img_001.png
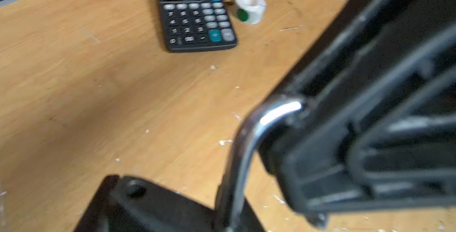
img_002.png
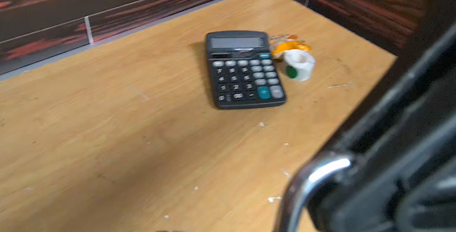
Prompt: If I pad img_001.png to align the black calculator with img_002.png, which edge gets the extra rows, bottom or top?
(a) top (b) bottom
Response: (a)

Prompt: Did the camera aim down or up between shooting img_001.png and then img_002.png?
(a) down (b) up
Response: (b)

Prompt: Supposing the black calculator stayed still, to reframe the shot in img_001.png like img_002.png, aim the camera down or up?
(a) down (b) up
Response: (b)

